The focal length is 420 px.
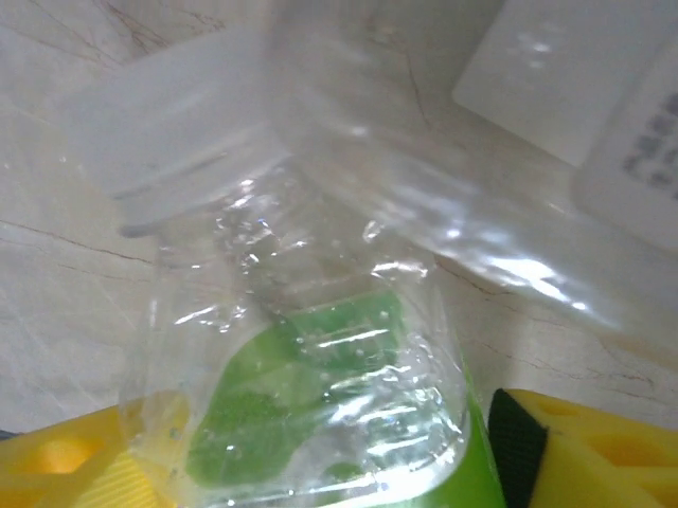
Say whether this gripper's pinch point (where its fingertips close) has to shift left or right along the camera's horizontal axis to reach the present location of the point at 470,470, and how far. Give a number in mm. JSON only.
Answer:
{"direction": "right", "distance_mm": 23}

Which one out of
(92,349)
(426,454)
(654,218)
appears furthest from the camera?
(92,349)

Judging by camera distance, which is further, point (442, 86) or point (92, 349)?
point (92, 349)

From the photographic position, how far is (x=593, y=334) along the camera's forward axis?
110 mm

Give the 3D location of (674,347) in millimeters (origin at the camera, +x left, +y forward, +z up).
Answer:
(-91, 110, -25)

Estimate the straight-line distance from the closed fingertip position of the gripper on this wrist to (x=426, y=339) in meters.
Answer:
0.027

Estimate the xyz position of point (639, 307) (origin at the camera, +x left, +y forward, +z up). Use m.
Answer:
(-0.078, 0.105, -0.013)

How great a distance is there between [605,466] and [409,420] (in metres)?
0.030

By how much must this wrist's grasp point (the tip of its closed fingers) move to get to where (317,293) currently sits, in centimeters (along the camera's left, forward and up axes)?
(0.6, 0.9, 2.6)

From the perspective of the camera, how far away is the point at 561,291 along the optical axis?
0.344 ft

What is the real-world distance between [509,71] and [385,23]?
2.6 centimetres

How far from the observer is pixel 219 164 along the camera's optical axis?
0.096 m

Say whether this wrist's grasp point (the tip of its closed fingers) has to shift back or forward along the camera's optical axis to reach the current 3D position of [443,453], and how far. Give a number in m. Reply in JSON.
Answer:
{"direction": "back", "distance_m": 0.019}

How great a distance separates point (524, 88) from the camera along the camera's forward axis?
0.083 m

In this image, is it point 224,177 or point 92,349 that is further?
point 92,349

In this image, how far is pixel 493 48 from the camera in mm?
80

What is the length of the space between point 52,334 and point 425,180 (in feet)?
0.391

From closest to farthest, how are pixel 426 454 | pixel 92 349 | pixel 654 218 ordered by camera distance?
pixel 426 454
pixel 654 218
pixel 92 349

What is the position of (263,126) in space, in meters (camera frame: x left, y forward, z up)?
(0.015, 0.091, 0.028)

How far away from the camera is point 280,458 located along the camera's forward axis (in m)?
0.072

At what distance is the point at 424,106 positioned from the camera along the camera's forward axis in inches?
3.39

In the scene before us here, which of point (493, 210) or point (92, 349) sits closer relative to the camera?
point (493, 210)

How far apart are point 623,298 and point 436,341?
4.9 centimetres

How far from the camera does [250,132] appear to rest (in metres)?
0.092

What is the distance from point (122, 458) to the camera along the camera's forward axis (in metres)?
0.066

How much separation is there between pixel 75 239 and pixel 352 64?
0.083m

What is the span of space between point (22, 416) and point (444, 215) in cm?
16.1
